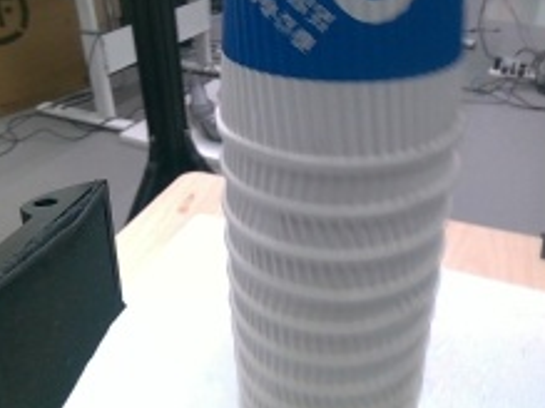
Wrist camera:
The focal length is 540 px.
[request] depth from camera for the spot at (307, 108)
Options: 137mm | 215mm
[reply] 137mm
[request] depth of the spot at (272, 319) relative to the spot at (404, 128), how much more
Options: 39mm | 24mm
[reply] 39mm
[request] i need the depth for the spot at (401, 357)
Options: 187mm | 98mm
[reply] 187mm
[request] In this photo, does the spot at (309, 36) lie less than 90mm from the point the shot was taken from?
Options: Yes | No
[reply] No
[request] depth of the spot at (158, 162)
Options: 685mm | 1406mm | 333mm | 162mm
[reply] 1406mm
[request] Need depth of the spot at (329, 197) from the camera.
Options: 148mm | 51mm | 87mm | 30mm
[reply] 148mm
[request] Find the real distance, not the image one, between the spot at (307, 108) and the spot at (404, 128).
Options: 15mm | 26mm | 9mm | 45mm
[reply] 26mm
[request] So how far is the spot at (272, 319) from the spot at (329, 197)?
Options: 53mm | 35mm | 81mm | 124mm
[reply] 53mm
